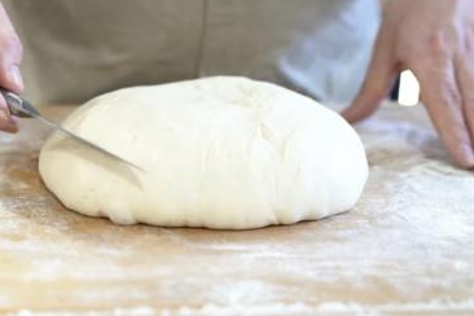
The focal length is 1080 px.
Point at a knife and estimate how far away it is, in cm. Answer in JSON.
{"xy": [33, 112], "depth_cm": 76.6}
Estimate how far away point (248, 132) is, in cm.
75.4
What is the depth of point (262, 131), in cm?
75.7
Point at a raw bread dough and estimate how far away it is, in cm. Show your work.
Position in the image: (207, 157)
Endpoints: (39, 157), (365, 159)
Span in the image = √((365 − 39)² + (159 − 157)²) = 326 px
Actual span ≈ 22.5 cm
Depth = focal length × actual span / span in the image = 1080 × 22.5 / 326 = 74.5 cm
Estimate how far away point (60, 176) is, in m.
0.77
